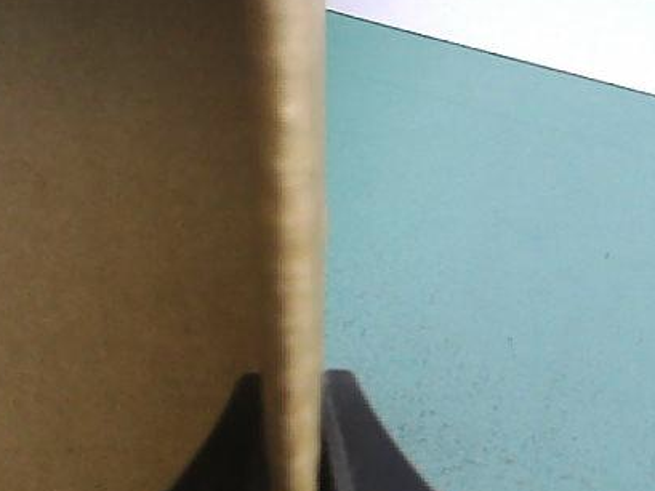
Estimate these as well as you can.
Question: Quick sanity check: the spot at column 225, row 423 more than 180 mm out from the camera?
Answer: no

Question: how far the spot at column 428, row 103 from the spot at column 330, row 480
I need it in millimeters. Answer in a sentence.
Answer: The estimated distance from the spot at column 330, row 480 to the spot at column 428, row 103 is 484 mm.

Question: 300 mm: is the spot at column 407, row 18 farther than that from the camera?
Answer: yes

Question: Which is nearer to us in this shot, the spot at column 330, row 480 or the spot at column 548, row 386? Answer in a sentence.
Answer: Of the spot at column 330, row 480 and the spot at column 548, row 386, the camera is closer to the spot at column 330, row 480.

